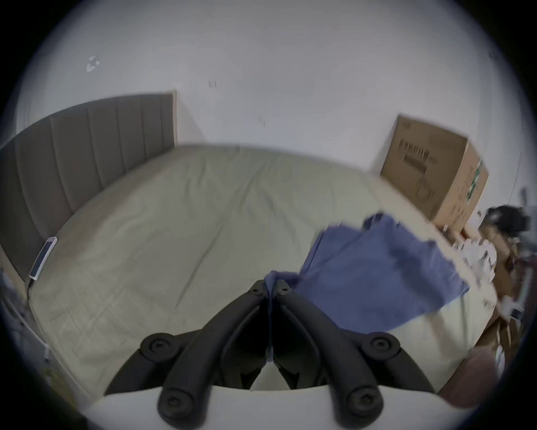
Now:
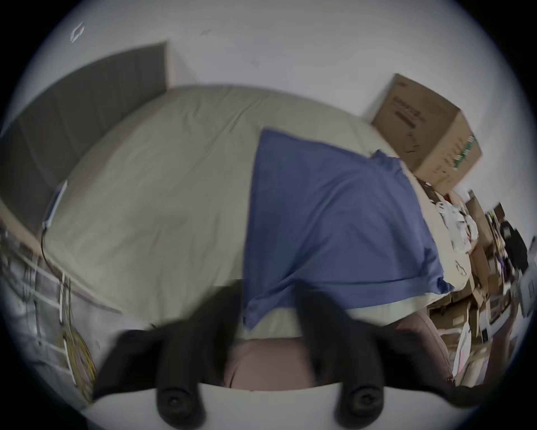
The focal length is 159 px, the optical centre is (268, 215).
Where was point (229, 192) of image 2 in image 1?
hidden
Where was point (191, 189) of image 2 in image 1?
[191, 294]
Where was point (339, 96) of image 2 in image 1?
[347, 150]
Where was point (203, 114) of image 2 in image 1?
[208, 183]
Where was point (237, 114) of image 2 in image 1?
[246, 183]
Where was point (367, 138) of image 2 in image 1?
[383, 195]
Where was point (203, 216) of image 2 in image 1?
hidden
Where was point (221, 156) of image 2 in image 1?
[228, 244]
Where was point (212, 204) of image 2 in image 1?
hidden
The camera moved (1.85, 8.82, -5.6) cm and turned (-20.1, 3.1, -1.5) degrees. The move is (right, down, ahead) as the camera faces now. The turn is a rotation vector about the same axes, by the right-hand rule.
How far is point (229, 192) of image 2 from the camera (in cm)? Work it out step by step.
Same point in image 1: hidden, so can't triangulate
Depth by eye: about 28.7 cm
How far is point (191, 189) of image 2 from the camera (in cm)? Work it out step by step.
Same point in image 1: (191, 294)
Lens distortion: too large to triangulate
Depth by eye: about 27.5 cm
